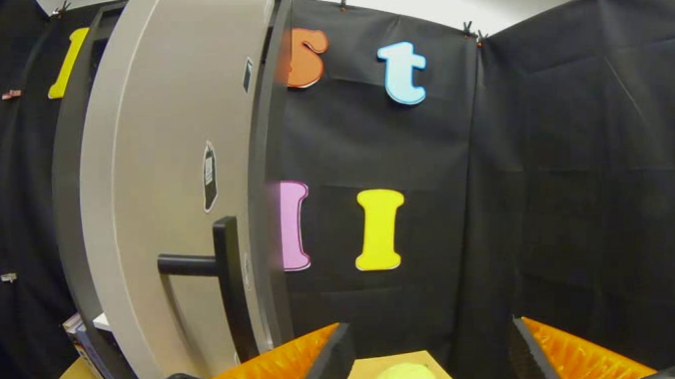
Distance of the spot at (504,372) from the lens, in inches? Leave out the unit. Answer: 29.3
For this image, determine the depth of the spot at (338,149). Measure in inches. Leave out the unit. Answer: 36.6
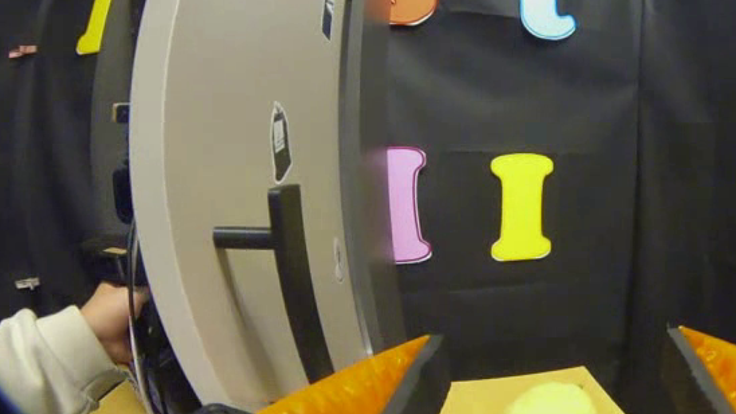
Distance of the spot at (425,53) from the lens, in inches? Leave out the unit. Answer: 35.0
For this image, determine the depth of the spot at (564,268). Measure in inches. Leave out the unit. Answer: 37.3
